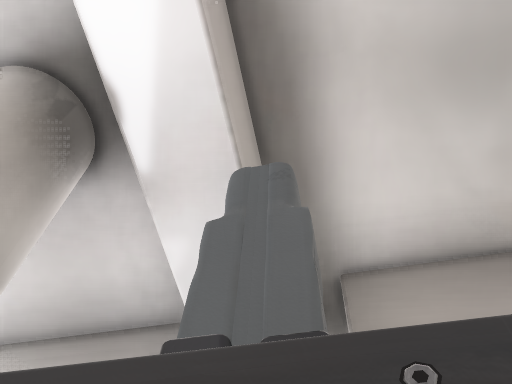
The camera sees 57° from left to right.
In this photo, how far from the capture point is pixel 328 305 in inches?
11.08

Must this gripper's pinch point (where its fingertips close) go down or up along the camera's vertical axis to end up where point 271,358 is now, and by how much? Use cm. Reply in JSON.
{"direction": "down", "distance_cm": 2.2}

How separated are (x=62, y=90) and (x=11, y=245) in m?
0.084

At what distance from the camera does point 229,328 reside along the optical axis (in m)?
0.087

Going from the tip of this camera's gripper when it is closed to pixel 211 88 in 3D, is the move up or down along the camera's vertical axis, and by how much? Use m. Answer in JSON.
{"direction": "up", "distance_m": 0.035}

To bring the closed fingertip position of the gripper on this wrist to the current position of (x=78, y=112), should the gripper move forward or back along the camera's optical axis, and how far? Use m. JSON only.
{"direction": "forward", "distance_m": 0.052}

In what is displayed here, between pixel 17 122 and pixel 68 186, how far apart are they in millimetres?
35

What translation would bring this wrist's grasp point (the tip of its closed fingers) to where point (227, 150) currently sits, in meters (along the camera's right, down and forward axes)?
(-0.014, -0.015, 0.017)

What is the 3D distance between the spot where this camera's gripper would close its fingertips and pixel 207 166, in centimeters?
3.1

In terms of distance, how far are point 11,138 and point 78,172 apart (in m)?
0.046

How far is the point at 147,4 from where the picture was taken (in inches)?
5.77

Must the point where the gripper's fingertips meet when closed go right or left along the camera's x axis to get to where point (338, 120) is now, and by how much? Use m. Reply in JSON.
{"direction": "right", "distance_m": 0.036}

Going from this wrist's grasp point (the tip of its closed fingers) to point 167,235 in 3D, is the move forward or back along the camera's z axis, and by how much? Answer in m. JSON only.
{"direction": "forward", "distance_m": 0.036}

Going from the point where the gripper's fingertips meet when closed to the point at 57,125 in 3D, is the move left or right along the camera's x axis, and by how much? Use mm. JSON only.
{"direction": "left", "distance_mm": 81}

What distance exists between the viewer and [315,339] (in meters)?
0.064

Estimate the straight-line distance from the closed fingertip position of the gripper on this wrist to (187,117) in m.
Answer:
0.039

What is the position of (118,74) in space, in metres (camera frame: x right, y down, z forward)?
(-0.046, -0.039, 0.158)

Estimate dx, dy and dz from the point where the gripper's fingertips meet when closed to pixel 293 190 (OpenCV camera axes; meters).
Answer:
(0.007, 0.000, -0.021)

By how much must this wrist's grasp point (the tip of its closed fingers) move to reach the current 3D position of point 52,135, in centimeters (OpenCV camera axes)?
(-8.1, -2.1, 2.6)

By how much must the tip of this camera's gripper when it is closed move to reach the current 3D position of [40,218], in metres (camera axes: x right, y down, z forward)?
(-0.079, 0.009, 0.012)
